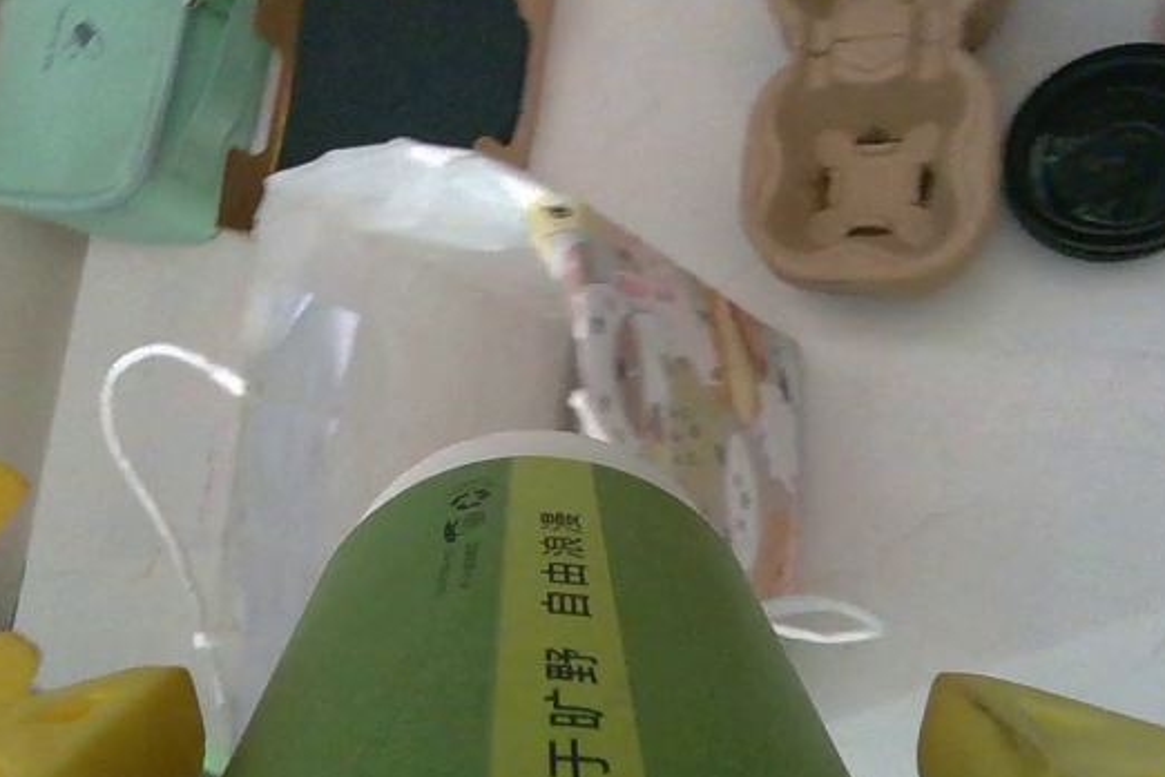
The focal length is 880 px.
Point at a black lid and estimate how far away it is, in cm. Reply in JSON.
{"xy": [1128, 152], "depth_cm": 38.2}
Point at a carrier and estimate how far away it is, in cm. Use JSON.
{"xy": [878, 77], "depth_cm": 38.5}
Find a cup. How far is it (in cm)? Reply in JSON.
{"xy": [554, 737], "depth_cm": 6.8}
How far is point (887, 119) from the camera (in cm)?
40.7
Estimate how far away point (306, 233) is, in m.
0.298
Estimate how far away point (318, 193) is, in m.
0.292
